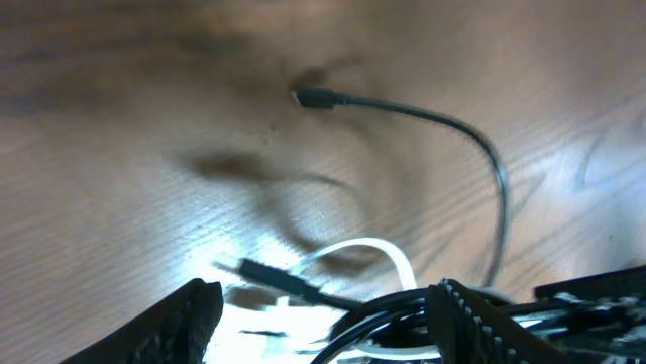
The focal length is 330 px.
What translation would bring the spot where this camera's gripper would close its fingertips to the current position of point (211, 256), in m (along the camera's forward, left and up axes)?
(0.095, 0.065, -0.009)

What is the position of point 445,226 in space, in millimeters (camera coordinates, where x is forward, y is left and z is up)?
(255, -94, -35)

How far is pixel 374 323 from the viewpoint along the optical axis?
4.94 inches

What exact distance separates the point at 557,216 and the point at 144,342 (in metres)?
0.35

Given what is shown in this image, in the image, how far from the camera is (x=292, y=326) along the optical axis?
8.56 inches

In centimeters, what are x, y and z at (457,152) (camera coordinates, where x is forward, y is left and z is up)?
(24.9, -10.1, 2.3)

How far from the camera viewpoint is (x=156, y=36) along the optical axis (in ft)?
0.54

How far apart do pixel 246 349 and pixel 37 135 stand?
0.16 metres

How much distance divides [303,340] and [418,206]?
12.4 cm

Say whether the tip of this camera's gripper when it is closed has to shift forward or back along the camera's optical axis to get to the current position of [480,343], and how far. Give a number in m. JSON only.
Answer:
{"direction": "back", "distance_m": 0.024}

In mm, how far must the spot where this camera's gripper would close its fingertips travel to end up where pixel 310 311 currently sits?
137

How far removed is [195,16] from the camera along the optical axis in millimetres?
168

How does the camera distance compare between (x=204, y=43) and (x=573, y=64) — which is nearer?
(x=204, y=43)

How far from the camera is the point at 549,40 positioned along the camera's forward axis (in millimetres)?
268

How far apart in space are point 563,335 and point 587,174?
0.950 ft

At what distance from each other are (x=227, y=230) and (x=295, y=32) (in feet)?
0.40

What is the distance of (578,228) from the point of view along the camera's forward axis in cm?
32.3

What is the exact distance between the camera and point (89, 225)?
16.4 cm

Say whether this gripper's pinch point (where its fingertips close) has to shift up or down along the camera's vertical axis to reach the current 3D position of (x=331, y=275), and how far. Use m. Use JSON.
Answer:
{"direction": "down", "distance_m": 0.030}

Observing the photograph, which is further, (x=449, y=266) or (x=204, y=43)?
(x=449, y=266)

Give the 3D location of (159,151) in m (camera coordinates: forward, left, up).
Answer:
(0.172, 0.087, 0.016)

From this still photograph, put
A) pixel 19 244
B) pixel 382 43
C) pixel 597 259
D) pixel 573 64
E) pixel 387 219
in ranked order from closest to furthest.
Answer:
1. pixel 19 244
2. pixel 382 43
3. pixel 387 219
4. pixel 573 64
5. pixel 597 259

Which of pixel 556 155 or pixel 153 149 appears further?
pixel 556 155

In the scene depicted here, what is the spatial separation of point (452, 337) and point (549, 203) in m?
0.28

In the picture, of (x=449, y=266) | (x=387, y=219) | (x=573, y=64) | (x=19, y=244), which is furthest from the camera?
(x=573, y=64)

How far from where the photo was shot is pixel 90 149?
0.524ft

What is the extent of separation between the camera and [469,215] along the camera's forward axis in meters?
0.26
